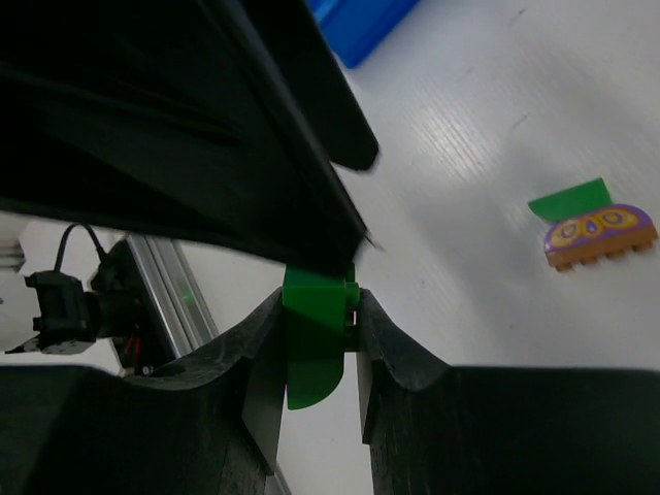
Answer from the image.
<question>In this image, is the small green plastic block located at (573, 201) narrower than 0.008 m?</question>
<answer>No</answer>
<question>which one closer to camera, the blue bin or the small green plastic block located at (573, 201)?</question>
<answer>The small green plastic block</answer>
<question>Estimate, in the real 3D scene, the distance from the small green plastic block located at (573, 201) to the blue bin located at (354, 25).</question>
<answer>About 0.232 m</answer>
